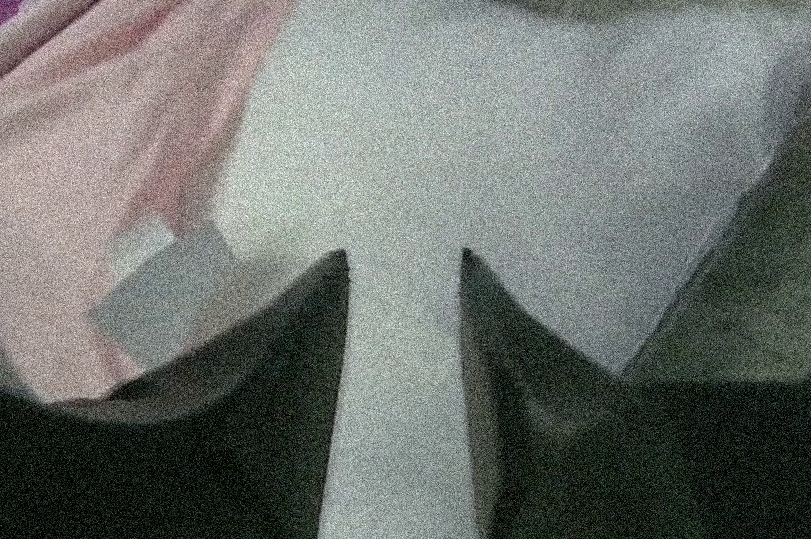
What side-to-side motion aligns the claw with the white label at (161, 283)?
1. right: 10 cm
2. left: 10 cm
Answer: 2.
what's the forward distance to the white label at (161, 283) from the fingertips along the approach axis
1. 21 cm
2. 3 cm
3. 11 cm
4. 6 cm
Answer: 4.
